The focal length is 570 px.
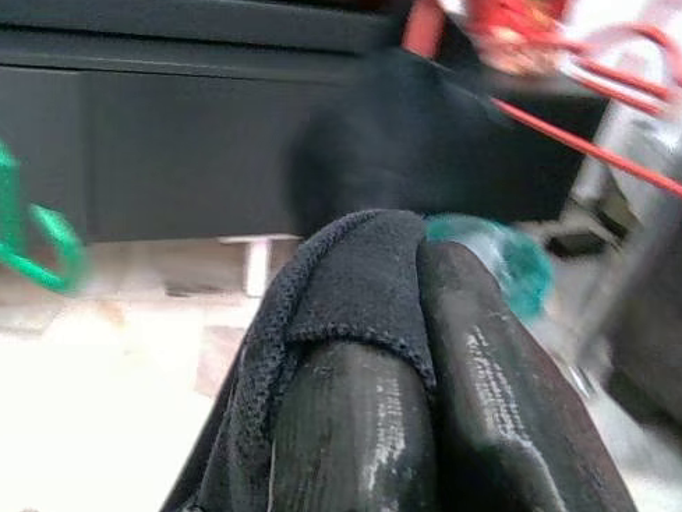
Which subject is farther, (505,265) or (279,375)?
(505,265)

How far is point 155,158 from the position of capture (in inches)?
37.74

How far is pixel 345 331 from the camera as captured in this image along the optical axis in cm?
6.3

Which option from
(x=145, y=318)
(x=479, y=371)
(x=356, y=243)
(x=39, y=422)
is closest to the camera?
(x=479, y=371)

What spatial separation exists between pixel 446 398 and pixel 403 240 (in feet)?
0.106

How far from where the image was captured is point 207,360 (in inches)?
43.30

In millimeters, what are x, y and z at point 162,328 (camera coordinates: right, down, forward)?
(-368, 149, 1154)

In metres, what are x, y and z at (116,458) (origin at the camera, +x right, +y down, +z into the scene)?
(-0.359, 0.323, 0.883)

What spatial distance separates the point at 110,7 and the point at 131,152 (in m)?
0.248

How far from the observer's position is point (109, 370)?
1.030m

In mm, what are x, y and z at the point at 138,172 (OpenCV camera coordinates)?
(-347, -144, 961)

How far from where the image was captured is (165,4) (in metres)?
0.977

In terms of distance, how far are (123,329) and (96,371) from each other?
4.87 inches

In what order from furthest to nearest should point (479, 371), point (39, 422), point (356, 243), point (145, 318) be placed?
point (145, 318) > point (39, 422) > point (356, 243) > point (479, 371)

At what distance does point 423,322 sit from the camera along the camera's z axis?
0.070 metres

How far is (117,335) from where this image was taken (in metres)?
1.113

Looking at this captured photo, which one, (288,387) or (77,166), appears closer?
(288,387)

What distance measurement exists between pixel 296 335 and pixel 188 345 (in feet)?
3.660

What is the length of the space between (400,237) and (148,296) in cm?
122.6

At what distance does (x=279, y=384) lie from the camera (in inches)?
2.63

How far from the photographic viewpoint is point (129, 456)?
0.889m

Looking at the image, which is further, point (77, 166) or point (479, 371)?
point (77, 166)

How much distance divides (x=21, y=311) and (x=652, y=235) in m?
1.251
